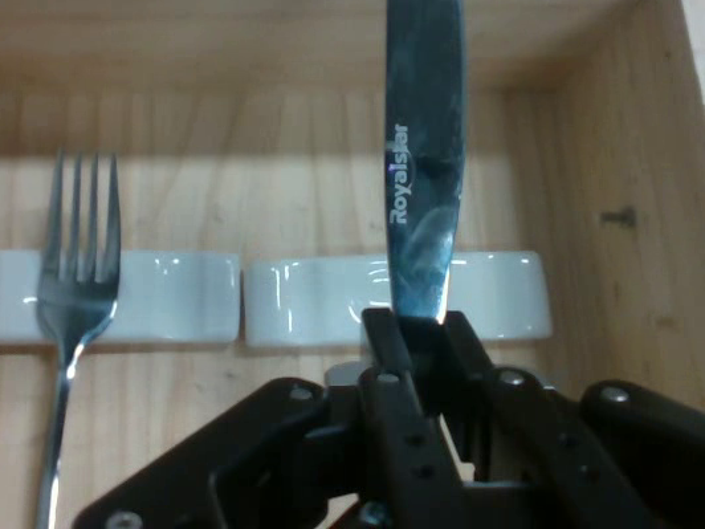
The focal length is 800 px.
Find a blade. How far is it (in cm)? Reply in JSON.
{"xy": [427, 65], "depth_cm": 17.4}
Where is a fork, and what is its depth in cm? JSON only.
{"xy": [76, 293], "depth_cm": 29.2}
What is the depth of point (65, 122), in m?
0.33
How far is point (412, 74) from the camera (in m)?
0.17
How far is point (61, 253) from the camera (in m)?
0.30
